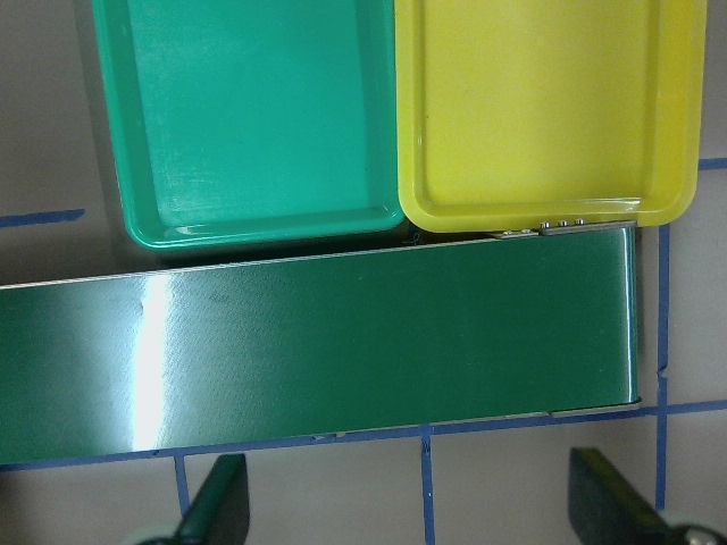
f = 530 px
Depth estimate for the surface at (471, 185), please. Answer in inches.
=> Approx. 19.2 inches.
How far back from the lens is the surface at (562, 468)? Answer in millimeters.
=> Approx. 530 millimeters.
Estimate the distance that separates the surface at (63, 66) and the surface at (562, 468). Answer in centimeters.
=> Approx. 60.4 centimeters.
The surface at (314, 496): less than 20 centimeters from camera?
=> No.
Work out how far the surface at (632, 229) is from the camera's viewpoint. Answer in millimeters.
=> Approx. 431 millimeters.
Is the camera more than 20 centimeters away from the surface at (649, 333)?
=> Yes.
